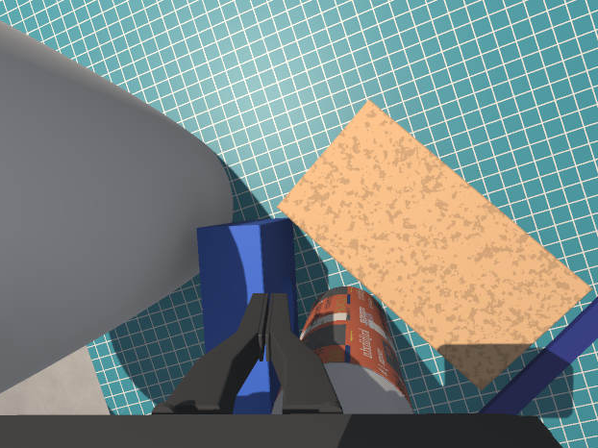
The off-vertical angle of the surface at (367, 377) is 45 degrees.
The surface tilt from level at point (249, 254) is 0 degrees.
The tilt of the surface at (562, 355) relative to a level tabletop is 0 degrees.
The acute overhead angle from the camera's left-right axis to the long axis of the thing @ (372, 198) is 41 degrees.
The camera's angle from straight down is 9 degrees.
